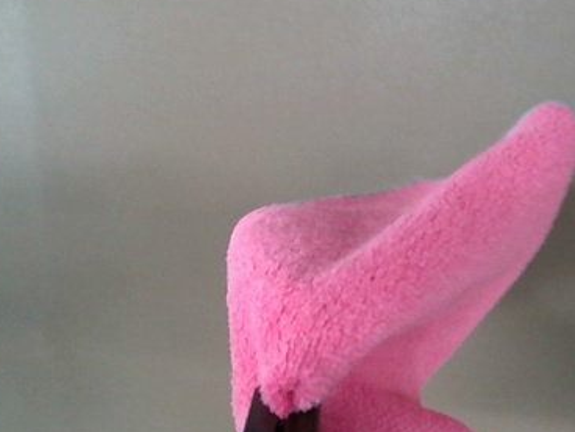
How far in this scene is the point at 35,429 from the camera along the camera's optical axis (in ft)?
2.09

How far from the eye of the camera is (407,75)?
394mm

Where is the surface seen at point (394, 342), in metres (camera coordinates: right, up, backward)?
(0.031, -0.036, -0.172)

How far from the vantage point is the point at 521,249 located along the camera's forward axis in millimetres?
174

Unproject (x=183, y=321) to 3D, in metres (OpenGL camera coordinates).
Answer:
(-0.087, -0.089, -0.521)

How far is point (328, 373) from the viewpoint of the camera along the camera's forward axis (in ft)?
0.52

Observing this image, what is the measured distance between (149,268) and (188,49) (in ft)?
0.61

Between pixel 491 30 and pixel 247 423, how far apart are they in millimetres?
308

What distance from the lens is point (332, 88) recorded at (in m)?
0.42

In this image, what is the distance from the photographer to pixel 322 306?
6.45 inches

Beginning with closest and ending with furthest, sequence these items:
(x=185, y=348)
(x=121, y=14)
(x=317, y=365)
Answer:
(x=317, y=365) < (x=121, y=14) < (x=185, y=348)

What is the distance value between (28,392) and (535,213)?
593mm

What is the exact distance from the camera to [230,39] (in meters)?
0.45

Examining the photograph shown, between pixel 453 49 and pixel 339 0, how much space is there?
0.09 metres

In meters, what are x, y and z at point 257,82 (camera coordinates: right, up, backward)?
(-0.022, 0.098, -0.445)

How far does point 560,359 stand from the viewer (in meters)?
0.39

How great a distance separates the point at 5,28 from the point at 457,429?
52.6 cm

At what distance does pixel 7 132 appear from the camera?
57.0 centimetres

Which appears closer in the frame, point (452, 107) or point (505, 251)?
point (505, 251)

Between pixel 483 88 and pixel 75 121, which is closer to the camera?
pixel 483 88

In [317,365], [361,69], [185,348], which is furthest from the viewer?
[185,348]

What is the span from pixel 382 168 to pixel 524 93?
0.345ft

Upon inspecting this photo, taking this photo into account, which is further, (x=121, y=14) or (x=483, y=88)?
(x=121, y=14)
